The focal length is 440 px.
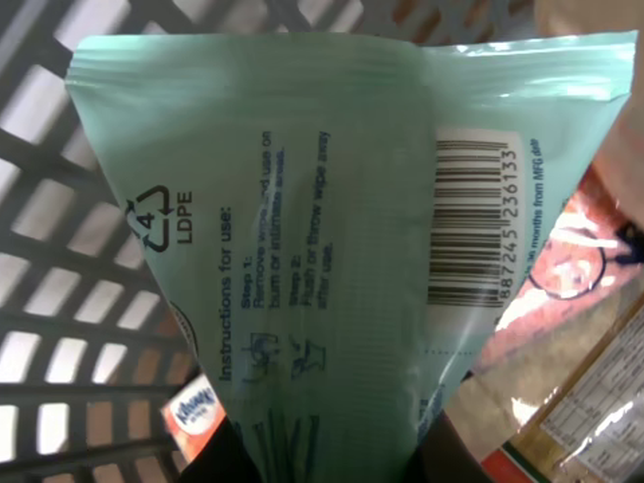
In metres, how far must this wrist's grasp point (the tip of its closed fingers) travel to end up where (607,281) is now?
0.130

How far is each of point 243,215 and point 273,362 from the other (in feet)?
0.068

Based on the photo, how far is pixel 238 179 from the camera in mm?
61

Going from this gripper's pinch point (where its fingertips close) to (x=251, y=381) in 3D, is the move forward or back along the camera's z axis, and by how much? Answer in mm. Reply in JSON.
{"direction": "back", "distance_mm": 35}

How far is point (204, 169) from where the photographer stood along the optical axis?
2.40 inches

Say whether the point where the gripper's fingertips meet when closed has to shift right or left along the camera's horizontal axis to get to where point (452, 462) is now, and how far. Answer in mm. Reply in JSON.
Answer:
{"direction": "right", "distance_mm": 20}

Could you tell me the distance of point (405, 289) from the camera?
60mm

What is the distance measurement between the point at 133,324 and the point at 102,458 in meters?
0.068

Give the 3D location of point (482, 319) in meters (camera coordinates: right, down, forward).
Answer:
(0.022, 0.011, 0.060)

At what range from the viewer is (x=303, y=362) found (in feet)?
0.197

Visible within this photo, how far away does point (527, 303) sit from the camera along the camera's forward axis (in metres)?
0.170

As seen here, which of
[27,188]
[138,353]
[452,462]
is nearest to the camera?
[452,462]

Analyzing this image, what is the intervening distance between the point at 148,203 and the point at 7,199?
0.434 ft

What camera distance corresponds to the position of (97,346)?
0.691 ft

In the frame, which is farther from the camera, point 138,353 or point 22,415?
point 138,353

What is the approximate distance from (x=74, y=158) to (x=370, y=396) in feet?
0.512

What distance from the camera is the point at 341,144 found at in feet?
0.199

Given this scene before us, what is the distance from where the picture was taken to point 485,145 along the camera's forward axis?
0.202 feet

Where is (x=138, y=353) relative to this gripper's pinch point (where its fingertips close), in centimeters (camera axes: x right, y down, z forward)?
(-9.5, 2.6, 13.4)

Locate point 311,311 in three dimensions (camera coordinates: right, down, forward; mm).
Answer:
(-1, 10, 60)

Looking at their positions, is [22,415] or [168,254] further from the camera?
[22,415]

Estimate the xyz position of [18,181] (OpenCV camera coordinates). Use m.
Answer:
(-0.111, -0.022, 0.156)

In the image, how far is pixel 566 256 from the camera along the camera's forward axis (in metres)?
0.165

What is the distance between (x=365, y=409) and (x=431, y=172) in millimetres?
34

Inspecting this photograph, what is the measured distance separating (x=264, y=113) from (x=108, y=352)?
0.198 metres

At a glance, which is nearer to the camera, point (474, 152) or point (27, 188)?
point (474, 152)

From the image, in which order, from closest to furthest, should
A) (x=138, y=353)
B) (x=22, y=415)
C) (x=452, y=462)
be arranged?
(x=452, y=462) < (x=22, y=415) < (x=138, y=353)
